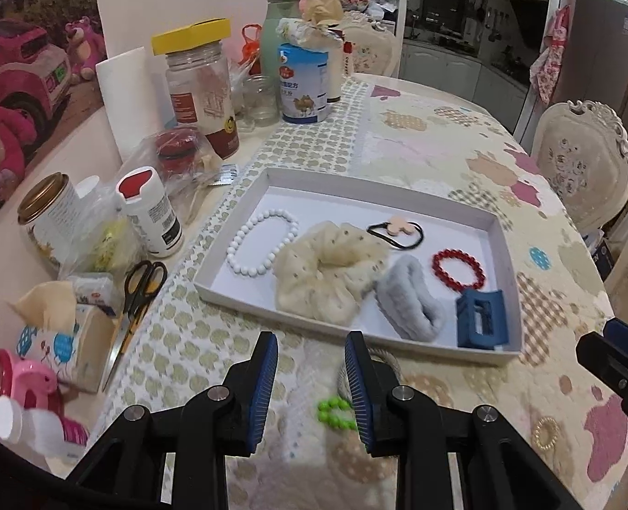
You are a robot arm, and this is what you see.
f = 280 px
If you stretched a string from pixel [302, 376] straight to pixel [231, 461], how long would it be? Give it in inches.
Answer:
4.1
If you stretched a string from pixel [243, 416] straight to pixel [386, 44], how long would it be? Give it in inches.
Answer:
66.2
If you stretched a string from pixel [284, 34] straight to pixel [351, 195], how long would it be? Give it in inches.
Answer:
14.4
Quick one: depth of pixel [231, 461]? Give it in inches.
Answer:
7.3
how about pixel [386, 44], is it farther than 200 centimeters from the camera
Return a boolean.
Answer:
false
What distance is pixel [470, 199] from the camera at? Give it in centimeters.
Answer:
40.7
